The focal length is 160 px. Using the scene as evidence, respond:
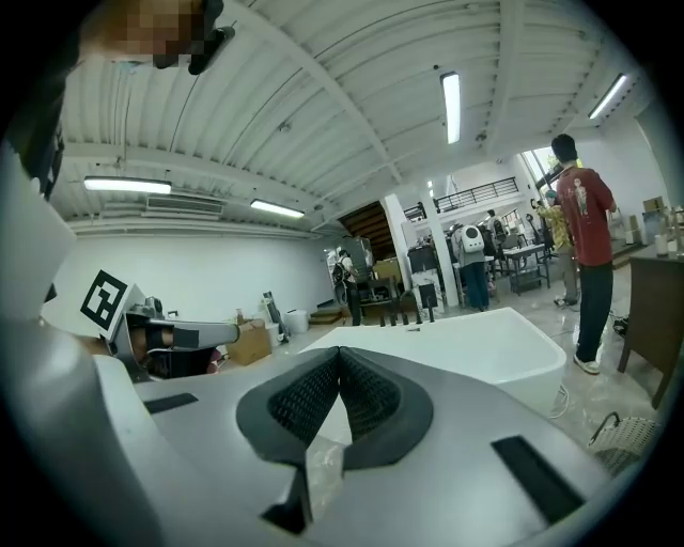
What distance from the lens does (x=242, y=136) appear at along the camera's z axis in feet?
4.589

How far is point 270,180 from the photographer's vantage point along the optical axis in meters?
2.380

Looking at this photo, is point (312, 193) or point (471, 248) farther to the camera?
point (312, 193)

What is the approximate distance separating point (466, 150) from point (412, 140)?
4.540ft

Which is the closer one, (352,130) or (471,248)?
(352,130)

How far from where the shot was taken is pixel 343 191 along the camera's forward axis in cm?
343.3

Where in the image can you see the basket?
(625, 434)

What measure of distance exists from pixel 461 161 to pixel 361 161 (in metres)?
2.094

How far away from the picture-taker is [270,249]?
400.7cm

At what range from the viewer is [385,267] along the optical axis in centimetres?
355.8

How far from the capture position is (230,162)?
173.4cm

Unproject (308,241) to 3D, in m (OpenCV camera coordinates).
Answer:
(-1.096, -0.873, 5.258)

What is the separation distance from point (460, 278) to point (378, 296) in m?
1.798

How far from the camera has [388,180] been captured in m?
3.204

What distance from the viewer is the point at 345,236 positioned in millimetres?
5781

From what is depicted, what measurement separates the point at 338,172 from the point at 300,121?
1.297m

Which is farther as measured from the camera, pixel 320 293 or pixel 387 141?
pixel 320 293

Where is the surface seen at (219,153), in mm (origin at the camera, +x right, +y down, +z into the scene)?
(-1560, -1475, 1504)
